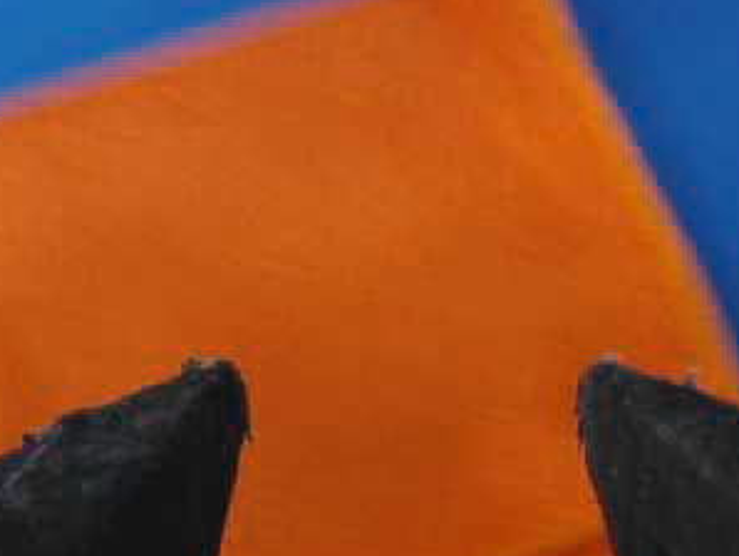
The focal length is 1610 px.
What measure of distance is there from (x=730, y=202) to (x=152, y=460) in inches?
9.21

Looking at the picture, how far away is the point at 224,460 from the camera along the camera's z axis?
15.5 cm

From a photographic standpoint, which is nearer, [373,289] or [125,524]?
[125,524]

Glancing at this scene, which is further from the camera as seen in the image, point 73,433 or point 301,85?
point 301,85

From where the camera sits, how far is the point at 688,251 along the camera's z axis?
0.332m

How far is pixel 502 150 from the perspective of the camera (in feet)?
1.096

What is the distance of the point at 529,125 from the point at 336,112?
40 mm

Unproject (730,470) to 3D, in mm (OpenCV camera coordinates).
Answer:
(26, 14, 114)

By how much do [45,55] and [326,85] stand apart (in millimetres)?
62

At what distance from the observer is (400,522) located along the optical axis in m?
0.304

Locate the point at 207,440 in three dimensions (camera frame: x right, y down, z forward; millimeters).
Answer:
(-15, 15, 145)

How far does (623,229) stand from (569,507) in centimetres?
6.0

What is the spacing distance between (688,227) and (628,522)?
19.9 centimetres

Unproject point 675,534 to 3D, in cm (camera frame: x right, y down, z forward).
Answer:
(2.4, 2.1, 12.8)

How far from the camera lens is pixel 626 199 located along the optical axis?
0.332m

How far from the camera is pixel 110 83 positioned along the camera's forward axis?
34.2cm

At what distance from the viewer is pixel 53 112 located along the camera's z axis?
338mm

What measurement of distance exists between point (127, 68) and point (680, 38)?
0.120 metres

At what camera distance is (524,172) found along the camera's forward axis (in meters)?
0.332

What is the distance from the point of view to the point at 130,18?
13.96 inches

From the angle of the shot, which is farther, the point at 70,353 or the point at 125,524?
the point at 70,353
